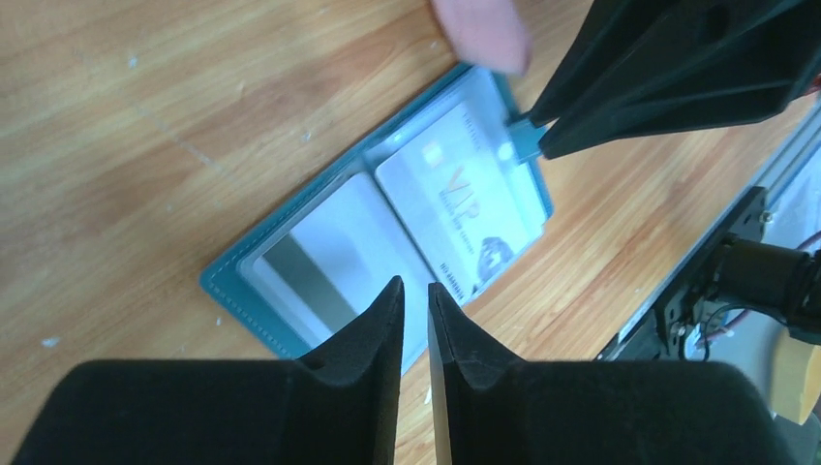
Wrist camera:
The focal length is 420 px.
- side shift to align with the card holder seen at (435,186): 0.7 cm right
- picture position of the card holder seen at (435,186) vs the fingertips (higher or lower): higher
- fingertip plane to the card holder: 5.0 cm
